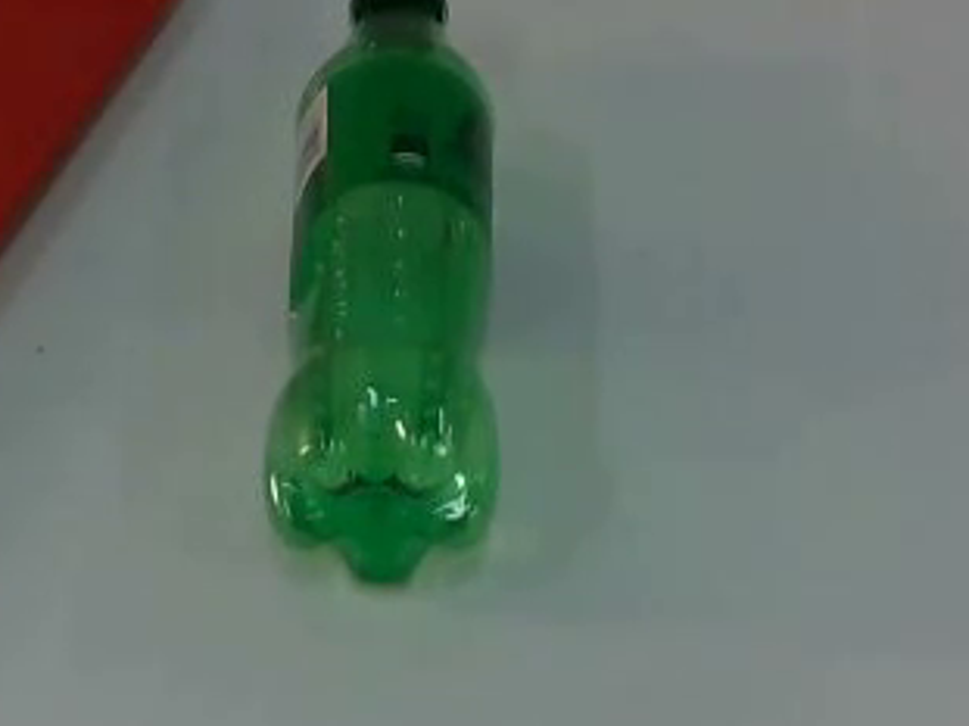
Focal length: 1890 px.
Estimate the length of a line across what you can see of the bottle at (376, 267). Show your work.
True size ~ 5.6 cm
Edge pixels: (291, 267), (487, 267)
Size in pixels = 487 - 291 = 196 px
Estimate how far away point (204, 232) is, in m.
0.603
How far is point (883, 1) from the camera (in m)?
0.667
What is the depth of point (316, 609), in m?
0.501
